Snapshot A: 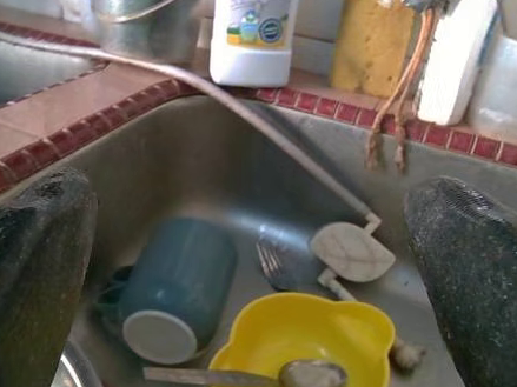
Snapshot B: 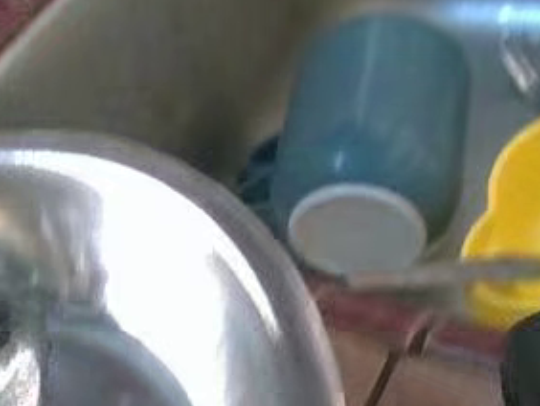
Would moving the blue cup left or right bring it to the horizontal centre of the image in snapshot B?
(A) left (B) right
A
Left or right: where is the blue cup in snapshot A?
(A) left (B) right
A
